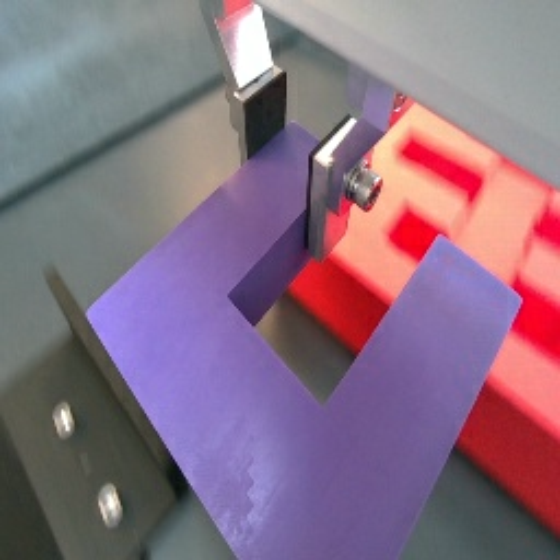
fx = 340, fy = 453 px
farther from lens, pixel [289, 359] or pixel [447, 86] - Pixel [289, 359]
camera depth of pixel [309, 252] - 6 inches
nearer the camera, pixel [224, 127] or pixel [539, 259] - Pixel [539, 259]
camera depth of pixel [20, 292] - 10 inches
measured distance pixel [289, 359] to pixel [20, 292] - 8 inches
